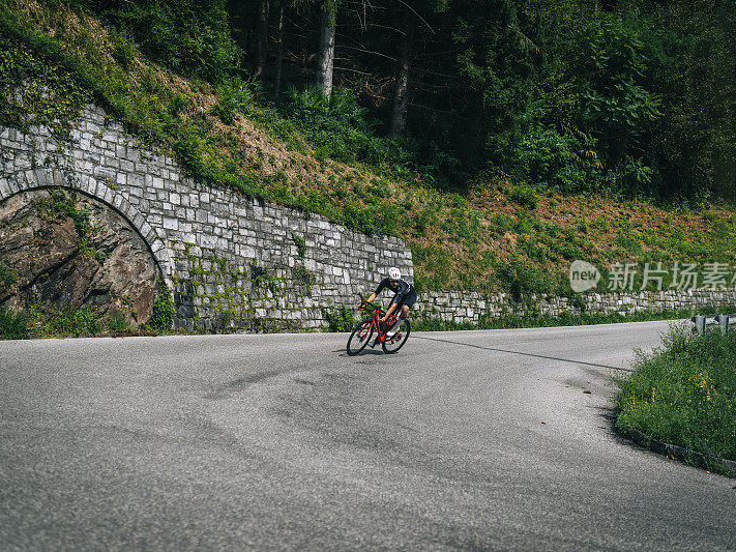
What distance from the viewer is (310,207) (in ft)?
56.7

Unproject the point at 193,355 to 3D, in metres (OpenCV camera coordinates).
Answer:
(-2.99, 1.37, 9.42)

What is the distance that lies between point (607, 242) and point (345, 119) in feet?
51.9

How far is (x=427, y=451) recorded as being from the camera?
17.6 ft

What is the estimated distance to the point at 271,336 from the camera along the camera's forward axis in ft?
44.5

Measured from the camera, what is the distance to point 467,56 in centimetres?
2390

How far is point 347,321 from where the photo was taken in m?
17.3

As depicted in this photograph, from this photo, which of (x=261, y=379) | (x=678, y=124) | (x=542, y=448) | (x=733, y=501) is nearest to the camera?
(x=733, y=501)

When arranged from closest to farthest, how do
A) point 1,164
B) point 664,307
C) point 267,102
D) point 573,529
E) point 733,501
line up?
point 573,529 → point 733,501 → point 1,164 → point 267,102 → point 664,307

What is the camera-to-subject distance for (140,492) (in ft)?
12.1

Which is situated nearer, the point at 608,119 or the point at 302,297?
the point at 302,297

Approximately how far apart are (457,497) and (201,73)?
18462 millimetres

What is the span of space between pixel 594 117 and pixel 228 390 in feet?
108

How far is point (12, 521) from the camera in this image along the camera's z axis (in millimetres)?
3135

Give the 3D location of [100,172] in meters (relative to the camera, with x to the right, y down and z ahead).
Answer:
(-6.11, -2.37, 12.66)

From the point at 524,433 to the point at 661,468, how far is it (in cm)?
149

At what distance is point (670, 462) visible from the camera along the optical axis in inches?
242

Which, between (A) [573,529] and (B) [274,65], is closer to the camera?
(A) [573,529]

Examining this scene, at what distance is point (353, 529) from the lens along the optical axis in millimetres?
3377

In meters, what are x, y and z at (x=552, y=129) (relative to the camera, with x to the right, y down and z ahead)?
(11.07, -8.76, 32.32)

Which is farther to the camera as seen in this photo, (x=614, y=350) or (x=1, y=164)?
(x=614, y=350)

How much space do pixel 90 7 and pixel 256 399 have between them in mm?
14244

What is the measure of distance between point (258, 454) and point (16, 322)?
7929mm
